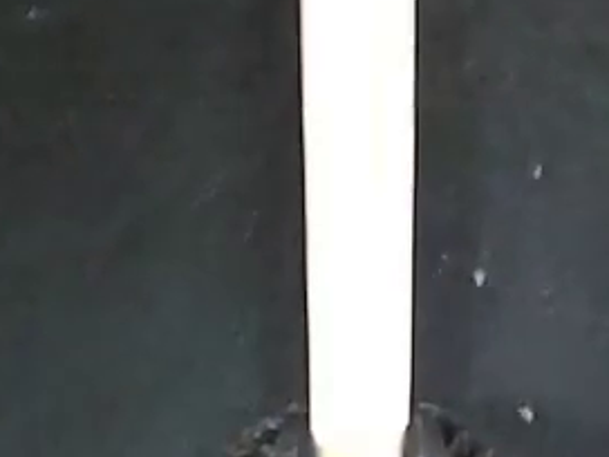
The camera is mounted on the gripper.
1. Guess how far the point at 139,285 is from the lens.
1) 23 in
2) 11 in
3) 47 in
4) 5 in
4
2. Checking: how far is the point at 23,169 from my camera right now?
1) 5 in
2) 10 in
1
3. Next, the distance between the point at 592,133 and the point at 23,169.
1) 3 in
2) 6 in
1
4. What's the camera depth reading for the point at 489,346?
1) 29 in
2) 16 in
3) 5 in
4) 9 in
3
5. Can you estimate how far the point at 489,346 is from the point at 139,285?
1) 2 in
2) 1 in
1
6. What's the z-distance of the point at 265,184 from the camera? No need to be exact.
5 in
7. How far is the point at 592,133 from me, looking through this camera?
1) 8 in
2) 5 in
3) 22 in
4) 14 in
2
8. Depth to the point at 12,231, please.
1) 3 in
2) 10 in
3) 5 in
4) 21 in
3
